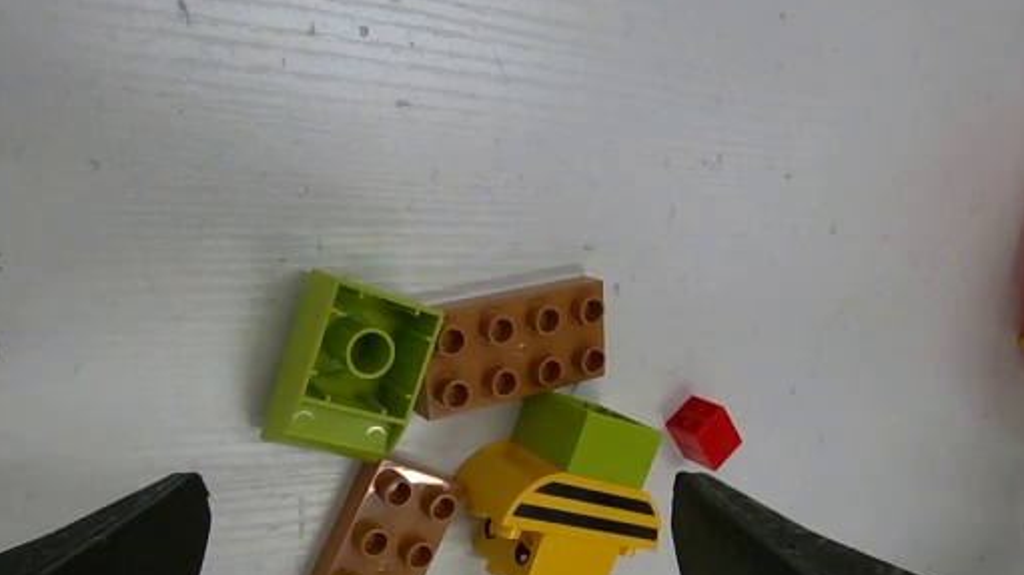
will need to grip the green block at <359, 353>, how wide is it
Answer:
1.4 in
